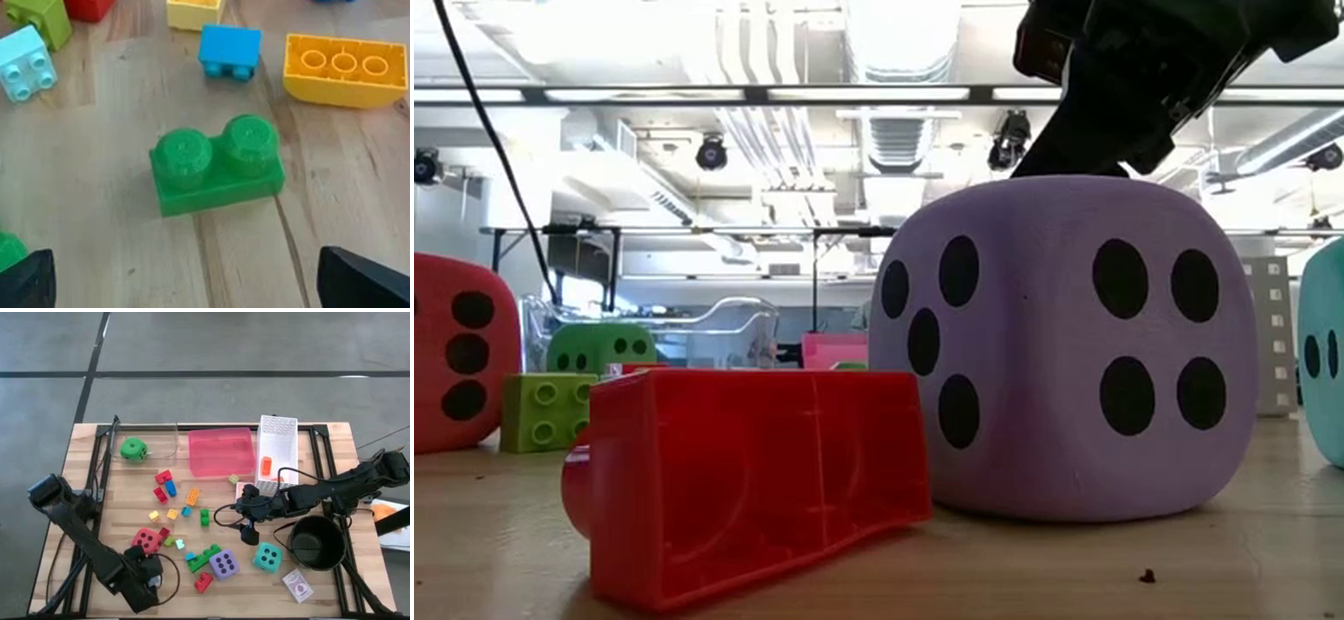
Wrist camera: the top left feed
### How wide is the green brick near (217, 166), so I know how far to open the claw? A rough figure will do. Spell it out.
Four centimetres.

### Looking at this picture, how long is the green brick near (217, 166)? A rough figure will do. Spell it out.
Six centimetres.

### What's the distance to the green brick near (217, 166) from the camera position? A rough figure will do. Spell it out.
Twenty-three centimetres.

